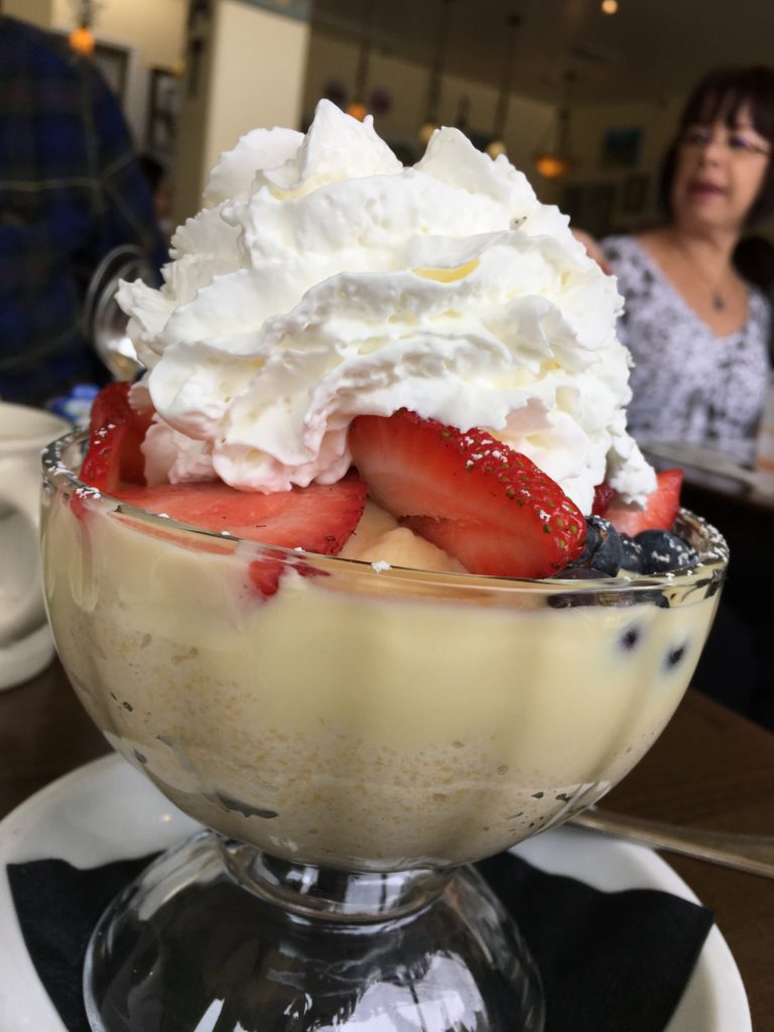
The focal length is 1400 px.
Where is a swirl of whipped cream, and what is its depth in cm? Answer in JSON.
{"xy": [379, 314], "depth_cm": 25.1}
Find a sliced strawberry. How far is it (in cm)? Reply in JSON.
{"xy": [263, 516], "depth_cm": 24.5}
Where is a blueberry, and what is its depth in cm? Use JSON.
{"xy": [601, 548], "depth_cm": 25.1}
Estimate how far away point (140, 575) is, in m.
0.238
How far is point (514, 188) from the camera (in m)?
0.271
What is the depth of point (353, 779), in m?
0.241
